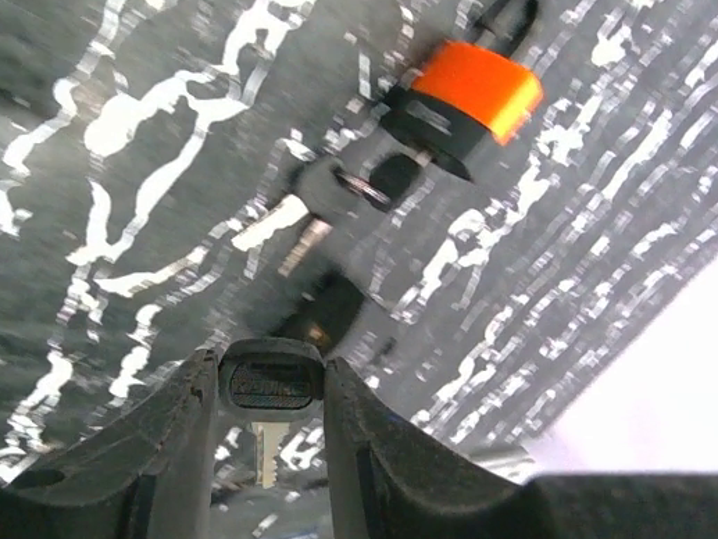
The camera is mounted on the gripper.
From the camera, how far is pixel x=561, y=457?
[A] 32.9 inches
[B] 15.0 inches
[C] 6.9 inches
A

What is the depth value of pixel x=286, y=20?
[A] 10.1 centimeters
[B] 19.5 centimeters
B

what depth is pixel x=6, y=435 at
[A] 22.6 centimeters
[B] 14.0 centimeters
A

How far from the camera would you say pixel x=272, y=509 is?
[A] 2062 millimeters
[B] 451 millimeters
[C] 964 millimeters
B

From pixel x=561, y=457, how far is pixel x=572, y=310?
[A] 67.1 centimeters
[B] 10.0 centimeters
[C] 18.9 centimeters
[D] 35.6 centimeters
D

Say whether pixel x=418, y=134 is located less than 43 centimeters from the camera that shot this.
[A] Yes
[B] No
A

